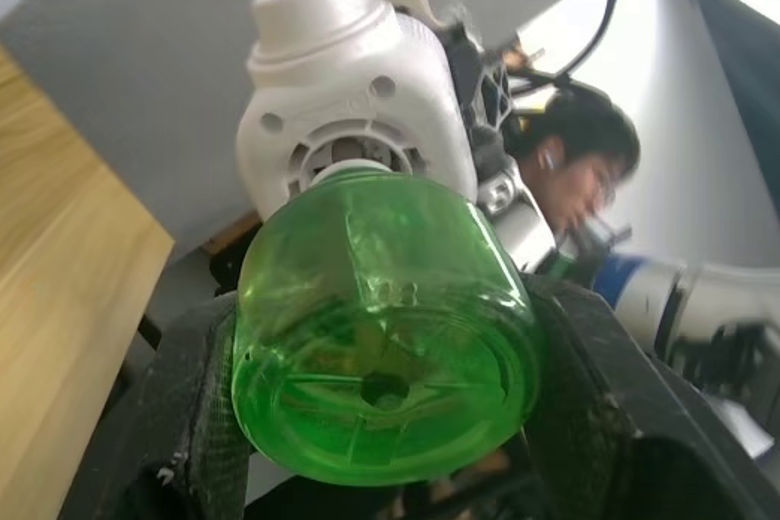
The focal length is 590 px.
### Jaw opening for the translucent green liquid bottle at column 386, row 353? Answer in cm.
4.0 cm

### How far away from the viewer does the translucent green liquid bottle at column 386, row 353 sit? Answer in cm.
7.6 cm

